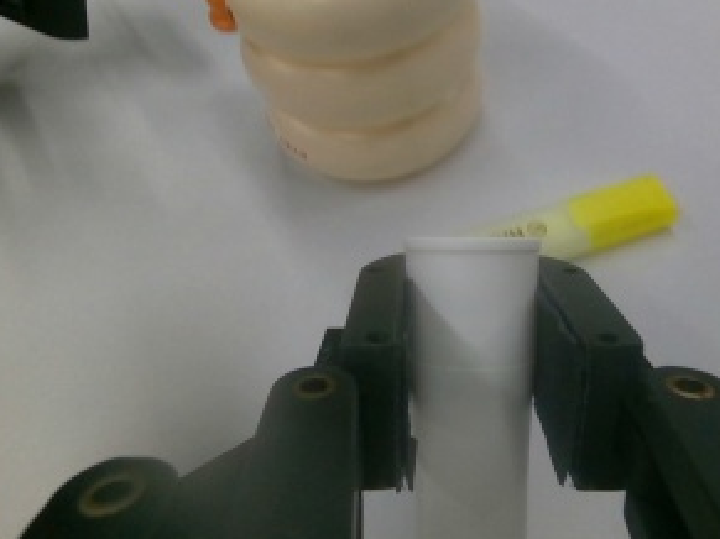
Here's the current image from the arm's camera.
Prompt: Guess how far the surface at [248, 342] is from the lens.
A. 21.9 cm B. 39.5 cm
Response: A

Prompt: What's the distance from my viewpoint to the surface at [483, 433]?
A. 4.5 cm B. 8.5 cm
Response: B

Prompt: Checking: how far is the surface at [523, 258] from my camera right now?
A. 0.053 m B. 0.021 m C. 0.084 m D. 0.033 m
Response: C

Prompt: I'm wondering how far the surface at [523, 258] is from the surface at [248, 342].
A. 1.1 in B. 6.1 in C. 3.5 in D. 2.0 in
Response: B

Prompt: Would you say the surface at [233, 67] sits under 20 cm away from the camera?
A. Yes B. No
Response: B

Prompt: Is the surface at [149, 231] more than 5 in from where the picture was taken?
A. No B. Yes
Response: B

